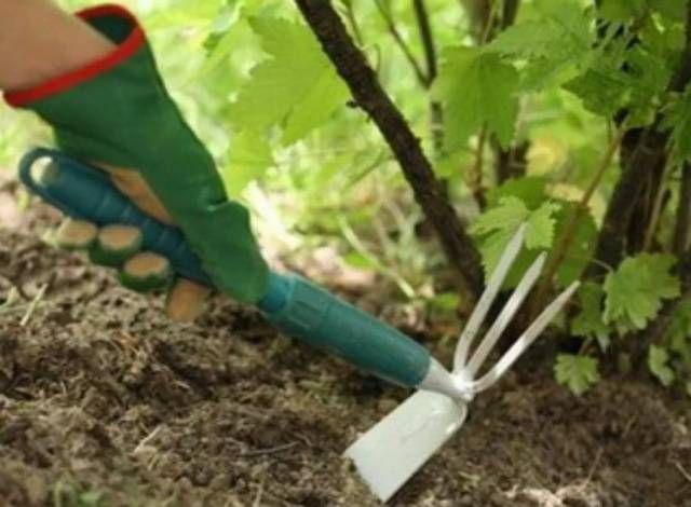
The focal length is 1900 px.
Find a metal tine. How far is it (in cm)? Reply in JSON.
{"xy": [487, 298], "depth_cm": 119.6}
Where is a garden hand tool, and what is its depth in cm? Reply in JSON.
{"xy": [279, 293], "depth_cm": 111.4}
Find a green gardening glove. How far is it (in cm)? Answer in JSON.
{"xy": [146, 165], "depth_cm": 102.8}
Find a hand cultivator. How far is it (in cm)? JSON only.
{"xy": [330, 326], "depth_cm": 113.0}
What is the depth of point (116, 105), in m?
1.003
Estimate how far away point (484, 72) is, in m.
1.192
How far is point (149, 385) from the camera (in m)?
1.157
